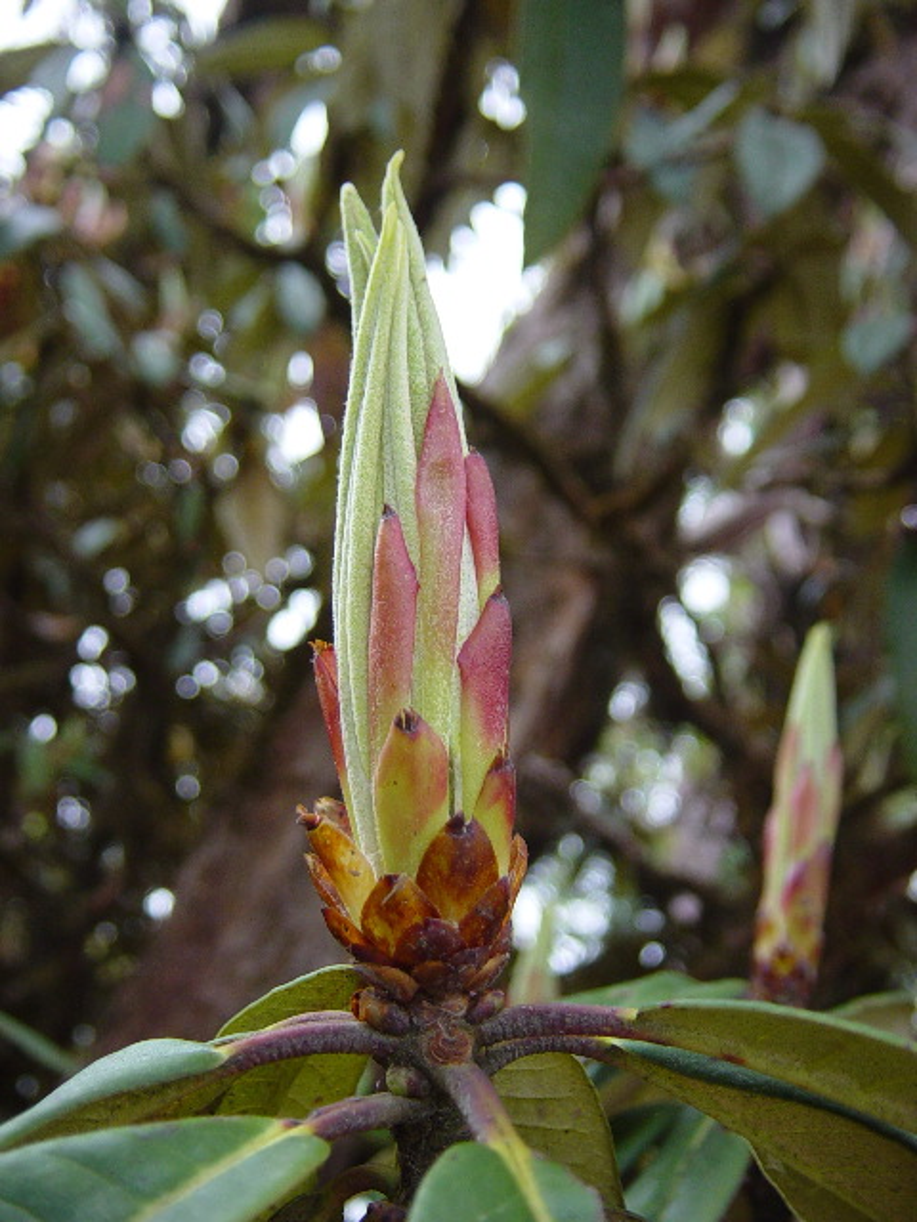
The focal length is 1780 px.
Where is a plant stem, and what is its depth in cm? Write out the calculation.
Pixel: (310, 1041)
Edges: (232, 1053), (396, 1039)
Size in the image = √((396 - 232)² + (1053 - 1039)²) = 165 px
Real size ≈ 1.6 cm
Depth = focal length · real size / size in the image = 1780 · 1.6 / 165 = 17.3 cm
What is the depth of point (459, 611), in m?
0.178
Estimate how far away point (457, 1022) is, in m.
0.172
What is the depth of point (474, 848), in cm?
16.9
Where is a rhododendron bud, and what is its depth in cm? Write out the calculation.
Pixel: (413, 646)
Edges: (396, 159), (430, 990)
Size in the image = √((430 - 396)² + (990 - 159)²) = 832 px
Real size ≈ 8.2 cm
Depth = focal length · real size / size in the image = 1780 · 8.2 / 832 = 17.5 cm
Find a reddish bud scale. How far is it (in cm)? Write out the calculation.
Pixel: (440, 554)
Edges: (436, 726), (440, 375)
Size in the image = √((440 - 436)² + (726 - 375)²) = 351 px
Real size ≈ 3.5 cm
Depth = focal length · real size / size in the image = 1780 · 3.5 / 351 = 17.7 cm
